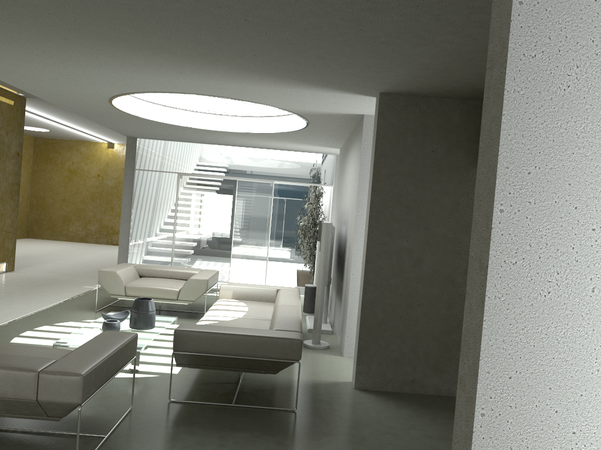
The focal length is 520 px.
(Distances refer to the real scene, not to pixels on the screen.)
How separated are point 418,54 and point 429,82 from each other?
729mm

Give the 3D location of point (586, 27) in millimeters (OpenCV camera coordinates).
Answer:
(961, -665, 1747)

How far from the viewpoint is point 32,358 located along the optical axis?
3.06 meters

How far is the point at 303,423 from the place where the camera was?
3875mm

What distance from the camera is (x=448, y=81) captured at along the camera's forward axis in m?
4.12

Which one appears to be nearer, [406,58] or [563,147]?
[563,147]

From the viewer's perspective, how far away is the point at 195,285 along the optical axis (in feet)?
22.9

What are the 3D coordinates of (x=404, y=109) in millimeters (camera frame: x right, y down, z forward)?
(939, -1039, 4690)

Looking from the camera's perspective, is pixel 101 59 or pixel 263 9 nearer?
pixel 263 9

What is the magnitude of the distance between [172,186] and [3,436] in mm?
6738

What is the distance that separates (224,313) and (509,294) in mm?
4133

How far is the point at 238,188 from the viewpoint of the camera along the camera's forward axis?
9658 mm

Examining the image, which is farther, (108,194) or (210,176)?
(108,194)

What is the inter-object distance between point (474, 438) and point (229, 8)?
2526 mm

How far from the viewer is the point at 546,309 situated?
1771mm

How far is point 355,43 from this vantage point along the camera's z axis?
3.42m

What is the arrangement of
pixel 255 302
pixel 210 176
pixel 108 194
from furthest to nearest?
pixel 108 194 → pixel 210 176 → pixel 255 302

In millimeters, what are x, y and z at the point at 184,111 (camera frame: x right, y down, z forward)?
(-1704, -1678, 7651)

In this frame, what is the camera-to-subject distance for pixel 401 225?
4.71 metres

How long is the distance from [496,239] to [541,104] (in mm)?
478

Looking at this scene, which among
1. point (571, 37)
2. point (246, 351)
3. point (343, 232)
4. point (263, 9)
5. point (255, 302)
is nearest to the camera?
point (571, 37)

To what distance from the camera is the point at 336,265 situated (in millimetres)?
7731

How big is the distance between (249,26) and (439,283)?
2803 millimetres
